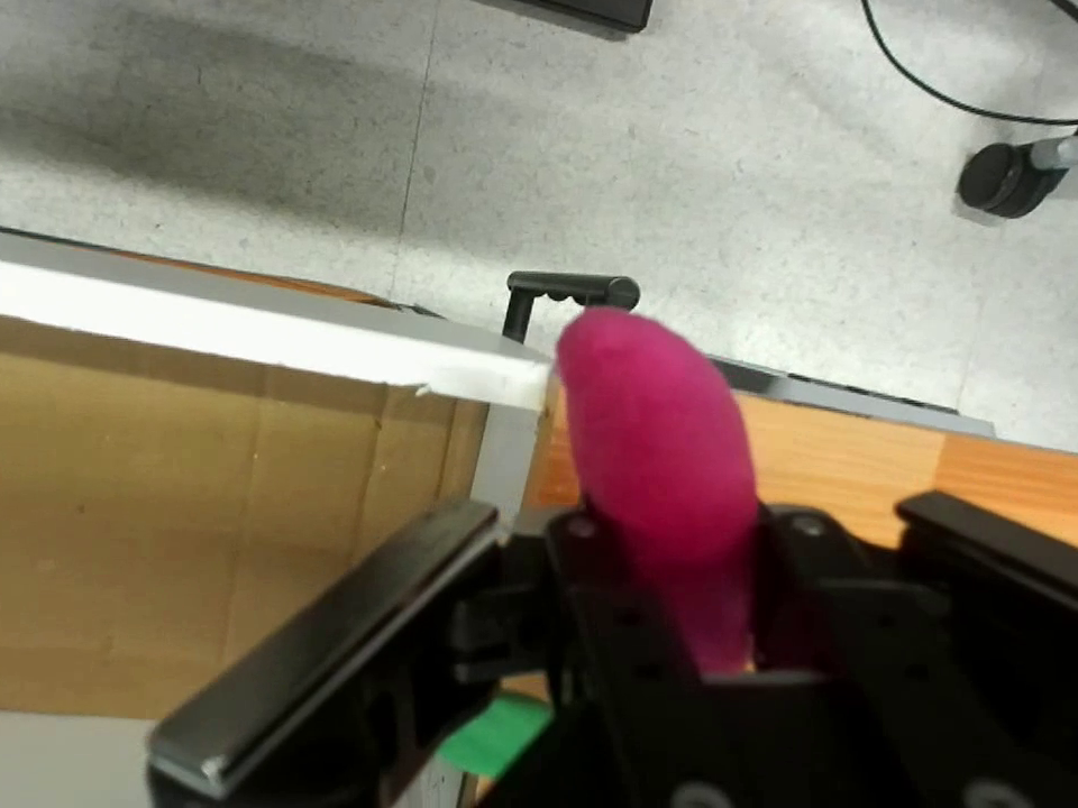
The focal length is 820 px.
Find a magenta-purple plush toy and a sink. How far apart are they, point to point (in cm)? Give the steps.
Magenta-purple plush toy: at (656, 438), depth ≈ 13.8 cm
Sink: at (122, 310), depth ≈ 19.5 cm
Offset across the image ≈ 11.9 cm
Depth offset = 19.5 - 13.8 = 5.7 cm
Distance = √(offset across the image² + depth offset²) = √(11.9² + 5.7²) = 13.2 cm
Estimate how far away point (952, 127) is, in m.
0.855
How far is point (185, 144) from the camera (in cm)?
73.5
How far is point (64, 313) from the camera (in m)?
0.193
